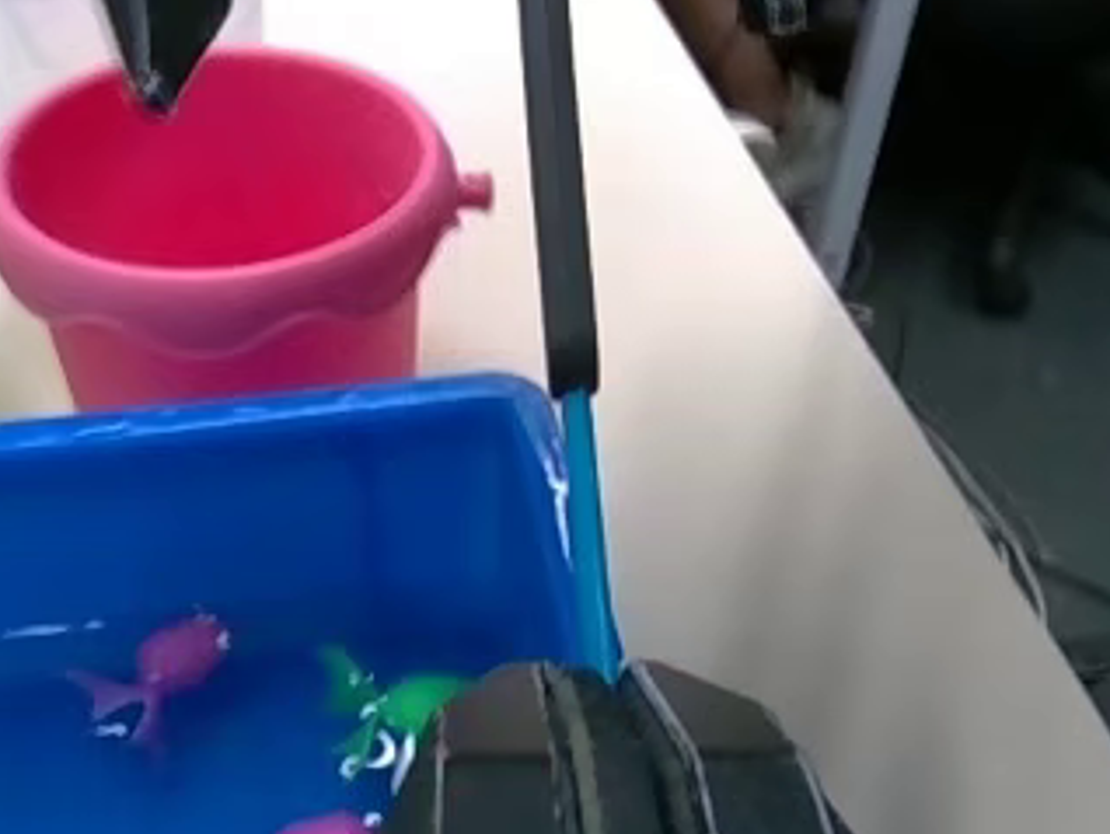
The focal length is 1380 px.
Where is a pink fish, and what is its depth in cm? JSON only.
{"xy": [176, 661], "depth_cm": 30.1}
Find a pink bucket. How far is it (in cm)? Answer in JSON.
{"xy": [246, 287], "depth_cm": 30.6}
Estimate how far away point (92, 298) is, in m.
0.309
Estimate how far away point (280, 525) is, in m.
0.293
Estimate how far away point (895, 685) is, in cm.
35.3
